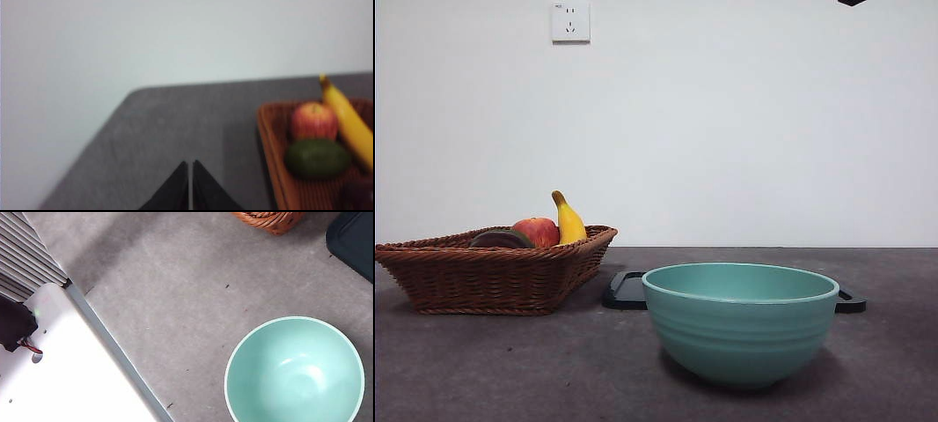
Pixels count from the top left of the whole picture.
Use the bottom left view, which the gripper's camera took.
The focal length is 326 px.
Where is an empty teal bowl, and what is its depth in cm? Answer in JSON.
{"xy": [294, 383], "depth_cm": 32.8}
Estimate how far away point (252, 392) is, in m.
0.324
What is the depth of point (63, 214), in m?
0.530
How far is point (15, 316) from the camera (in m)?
0.432
